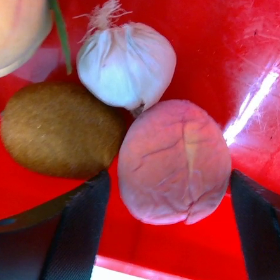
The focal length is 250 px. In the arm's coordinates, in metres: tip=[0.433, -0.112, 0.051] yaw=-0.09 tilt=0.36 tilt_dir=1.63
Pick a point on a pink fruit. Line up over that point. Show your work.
Pink fruit: pixel (173, 162)
Spot straight below the gripper: (168, 171)
Gap right in the image ~ 0.005 m
Gap up in the image ~ 0.024 m
Image right, in the arm's axes = (cos(yaw), sin(yaw)) = (cos(-0.09), sin(-0.09)) = (0.996, -0.090)
Image up, in the arm's axes = (-sin(yaw), cos(yaw)) = (0.090, 0.996)
Move = gap right * image right + gap up * image up = 0.005 * (0.996, -0.090) + 0.024 * (0.090, 0.996) = (0.007, 0.023) m
Target = tip + move = (0.433, -0.112) + (0.007, 0.023) = (0.440, -0.089) m
Length of the move = sqrt(0.007**2 + 0.023**2) = 0.024 m
Lined up before moving (within 0.02 m)? 0.024 >= 0.02, so no
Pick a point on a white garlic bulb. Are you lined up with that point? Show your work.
White garlic bulb: pixel (126, 63)
Spot straight below the gripper: (168, 171)
Gap right in the image ~ -0.017 m
Gap up in the image ~ 0.066 m
Image right, in the arm's axes = (cos(yaw), sin(yaw)) = (cos(-0.09), sin(-0.09)) = (0.996, -0.090)
Image up, in the arm's axes = (-sin(yaw), cos(yaw)) = (0.090, 0.996)
Move = gap right * image right + gap up * image up = -0.017 * (0.996, -0.090) + 0.066 * (0.090, 0.996) = (-0.011, 0.067) m
Target = tip + move = (0.433, -0.112) + (-0.011, 0.067) = (0.422, -0.045) m
Length of the move = sqrt((-0.011)**2 + 0.067**2) = 0.068 m
Lined up (within 0.02 m)? 0.068 >= 0.02, so no
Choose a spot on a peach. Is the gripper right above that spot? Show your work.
Peach: pixel (1, 29)
Spot straight below the gripper: (168, 171)
Gap right in the image ~ -0.058 m
Gap up in the image ~ 0.082 m
Image right, in the arm's axes = (cos(yaw), sin(yaw)) = (cos(-0.09), sin(-0.09)) = (0.996, -0.090)
Image up, in the arm's axes = (-sin(yaw), cos(yaw)) = (0.090, 0.996)
Move = gap right * image right + gap up * image up = -0.058 * (0.996, -0.090) + 0.082 * (0.090, 0.996) = (-0.050, 0.087) m
Target = tip + move = (0.433, -0.112) + (-0.050, 0.087) = (0.383, -0.025) m
Length of the move = sqrt((-0.050)**2 + 0.087**2) = 0.100 m
Lined up (within 0.02 m)? 0.100 >= 0.02, so no
